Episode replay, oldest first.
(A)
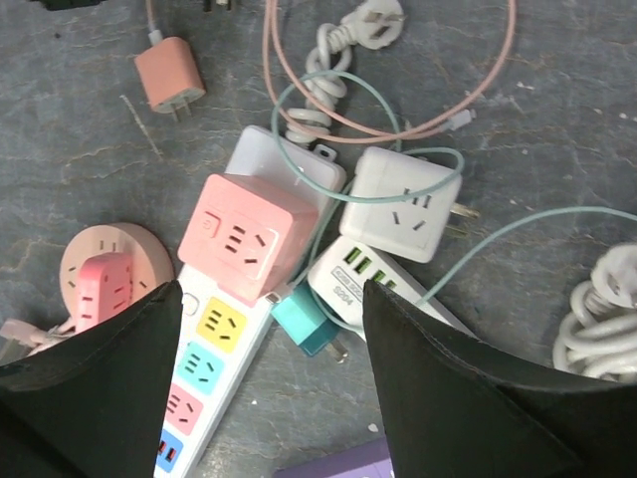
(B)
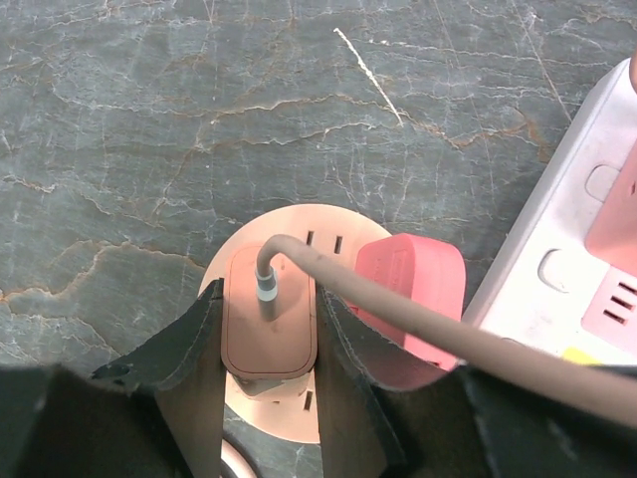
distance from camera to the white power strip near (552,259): 7.2 in
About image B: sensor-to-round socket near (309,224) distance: 7.5 in
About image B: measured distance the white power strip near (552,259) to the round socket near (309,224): 3.9 in
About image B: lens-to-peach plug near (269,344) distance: 4.6 in
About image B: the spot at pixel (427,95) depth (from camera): 9.2 in
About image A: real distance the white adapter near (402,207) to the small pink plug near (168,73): 8.1 in
